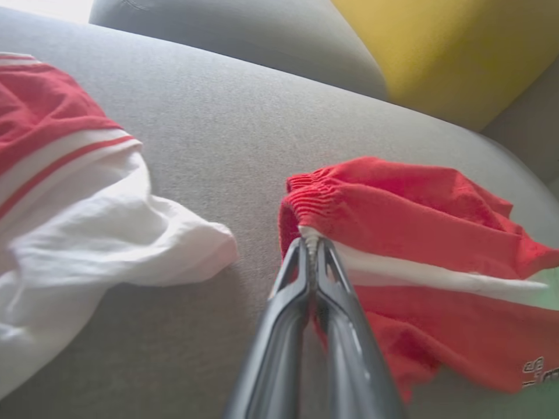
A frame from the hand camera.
**Is pixel [380, 366] nearer the camera than the yellow cushion at [450, 46], or is it the reverse? Tell me briefly.**
Pretty sure it's pixel [380, 366].

**From where this photo was taken, how far away is pixel [147, 184]? Report lengths in centimetres. Tell me briefly.**
Estimated at 15.9 centimeters.

**Which of pixel [269, 270] and pixel [159, 358] is the camera farther from? Tell me briefly.**
It's pixel [269, 270].

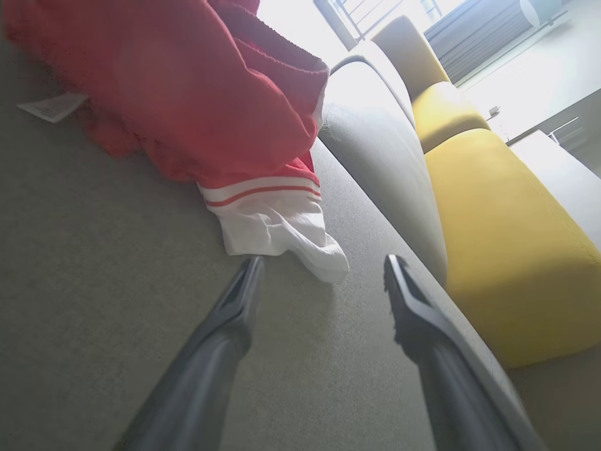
**Is pixel [494, 175] nearer the camera than the garment at [191, 99], or is it the reverse? Tell me briefly.**
Pretty sure it's the garment at [191, 99].

**From where this photo was taken, how far away is pixel [581, 351]? Report lengths in centimetres. Tell me briefly.**
Estimated at 72.6 centimeters.

**Which of pixel [348, 236] and pixel [103, 227] is the camera farther from? Tell me briefly.**
It's pixel [348, 236].

